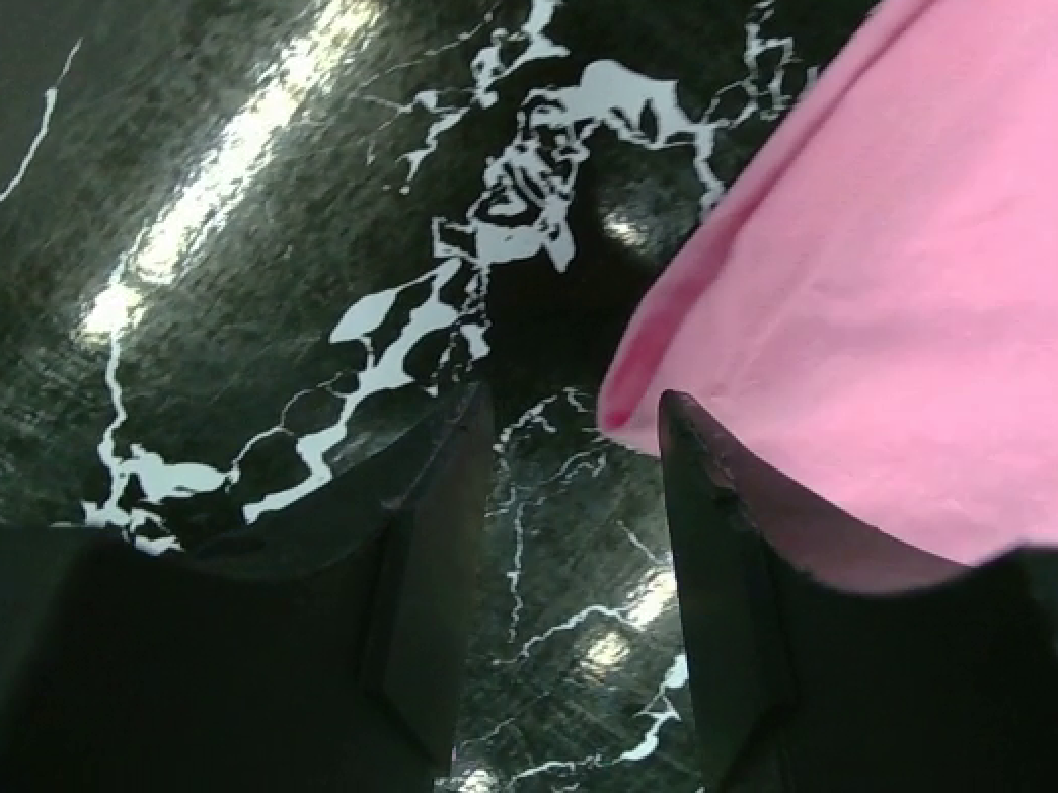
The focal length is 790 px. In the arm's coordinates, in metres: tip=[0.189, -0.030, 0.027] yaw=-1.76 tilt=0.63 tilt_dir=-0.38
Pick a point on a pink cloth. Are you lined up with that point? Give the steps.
Pink cloth: pixel (953, 301)
Spot straight below the gripper: (562, 381)
Gap right in the picture ≈ 0.088 m
Gap up in the picture ≈ 0.016 m
Picture right, in the arm's axes = (cos(yaw), sin(yaw)) = (cos(-1.76), sin(-1.76)) = (-0.188, -0.982)
Picture up, in the arm's axes = (-sin(yaw), cos(yaw)) = (0.982, -0.188)
Move = gap right × picture right + gap up × picture up = 0.088 × (-0.188, -0.982) + 0.016 × (0.982, -0.188) = (-0.001, -0.089) m
New position = tip + move = (0.189, -0.030) + (-0.001, -0.089) = (0.188, -0.119) m
Distance to move = √((-0.001)² + (-0.089)²) = 0.089 m
Lined up (within 0.02 m)? 0.089 ≥ 0.02, so no
